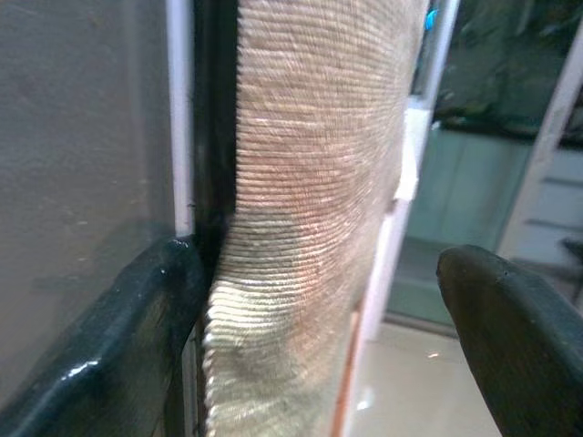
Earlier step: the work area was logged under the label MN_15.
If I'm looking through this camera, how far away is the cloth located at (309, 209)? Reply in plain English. Looking through the camera, the cloth located at (309, 209) is about 4.0 inches away.
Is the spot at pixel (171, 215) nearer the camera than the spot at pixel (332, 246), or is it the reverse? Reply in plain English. Of the spot at pixel (171, 215) and the spot at pixel (332, 246), the lower depth value goes to the spot at pixel (171, 215).
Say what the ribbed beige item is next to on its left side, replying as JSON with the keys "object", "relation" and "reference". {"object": "ribbed beige item", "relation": "next to", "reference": "grey panel"}
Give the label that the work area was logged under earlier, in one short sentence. The work area was logged under the label MN_15.
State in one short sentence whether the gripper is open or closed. The gripper is open.
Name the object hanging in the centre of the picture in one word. Cloth
